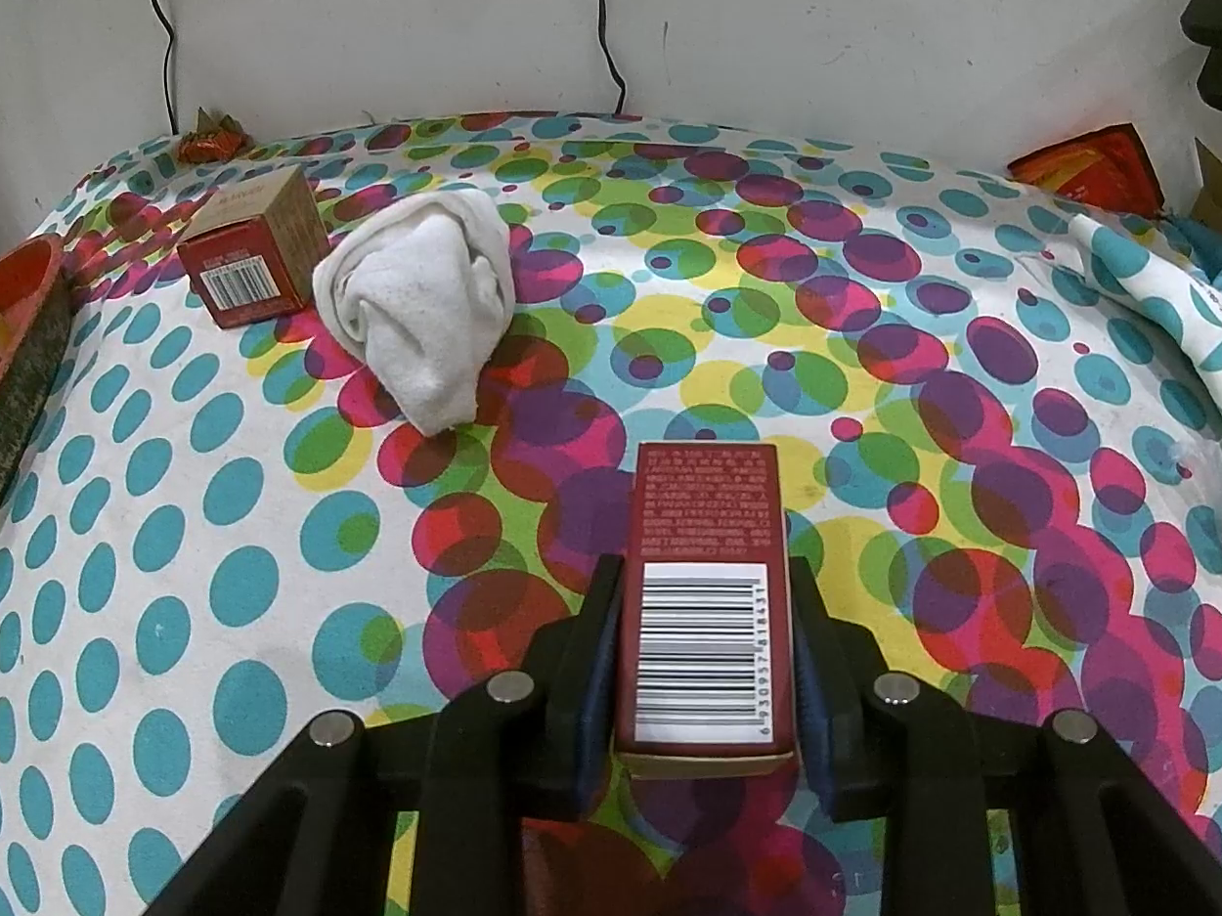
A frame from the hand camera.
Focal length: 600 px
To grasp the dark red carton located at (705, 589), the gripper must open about 28 mm.
